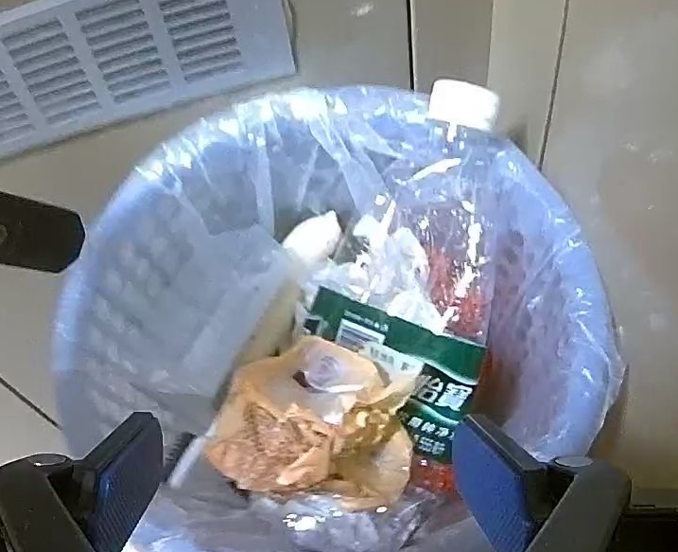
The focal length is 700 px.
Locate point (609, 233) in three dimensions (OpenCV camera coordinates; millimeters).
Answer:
(115, -17, 283)

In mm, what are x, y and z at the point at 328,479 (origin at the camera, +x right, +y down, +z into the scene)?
(-4, 84, 282)

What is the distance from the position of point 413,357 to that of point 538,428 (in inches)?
2.44

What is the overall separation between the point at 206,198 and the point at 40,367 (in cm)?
24.1

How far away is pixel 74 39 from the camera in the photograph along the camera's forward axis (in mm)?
275

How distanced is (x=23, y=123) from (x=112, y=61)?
0.06 meters

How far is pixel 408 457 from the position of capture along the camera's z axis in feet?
0.93

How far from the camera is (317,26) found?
0.30 meters

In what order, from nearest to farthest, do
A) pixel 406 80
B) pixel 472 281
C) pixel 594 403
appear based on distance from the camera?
pixel 594 403
pixel 472 281
pixel 406 80

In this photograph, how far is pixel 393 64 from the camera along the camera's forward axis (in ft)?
1.09

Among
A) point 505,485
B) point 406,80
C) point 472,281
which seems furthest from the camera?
point 406,80

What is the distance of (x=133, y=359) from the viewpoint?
1.012 feet

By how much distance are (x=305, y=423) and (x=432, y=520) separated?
0.220 feet

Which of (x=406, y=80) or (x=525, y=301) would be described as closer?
(x=525, y=301)

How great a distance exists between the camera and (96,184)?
35.2 cm

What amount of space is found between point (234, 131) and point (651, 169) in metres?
0.19

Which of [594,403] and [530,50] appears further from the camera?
[530,50]

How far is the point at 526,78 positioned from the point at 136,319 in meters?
0.22

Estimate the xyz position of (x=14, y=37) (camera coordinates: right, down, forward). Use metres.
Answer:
(-0.138, -0.101, 0.265)

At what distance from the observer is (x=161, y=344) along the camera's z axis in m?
0.33

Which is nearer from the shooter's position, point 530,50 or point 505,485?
point 505,485

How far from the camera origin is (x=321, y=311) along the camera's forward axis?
294 millimetres

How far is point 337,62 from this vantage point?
32.2cm
